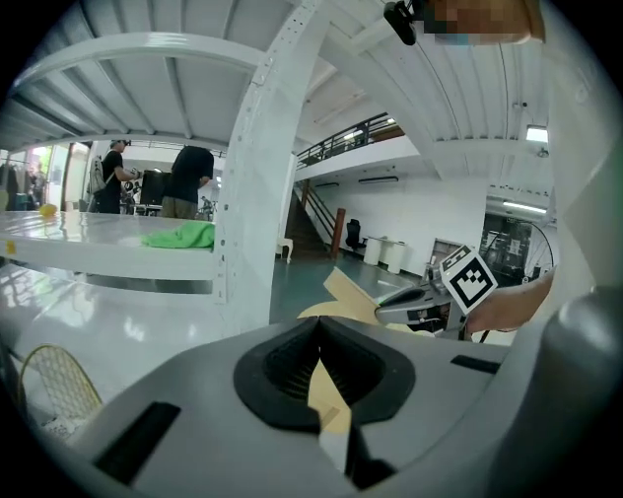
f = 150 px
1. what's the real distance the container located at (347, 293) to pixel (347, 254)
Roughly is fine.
Roughly 15 feet.
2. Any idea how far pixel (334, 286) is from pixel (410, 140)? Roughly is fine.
Around 9 feet.
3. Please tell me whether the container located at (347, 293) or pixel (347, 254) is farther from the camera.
Farther: pixel (347, 254)
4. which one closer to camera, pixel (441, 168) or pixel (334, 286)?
Pixel (334, 286) sits closer.
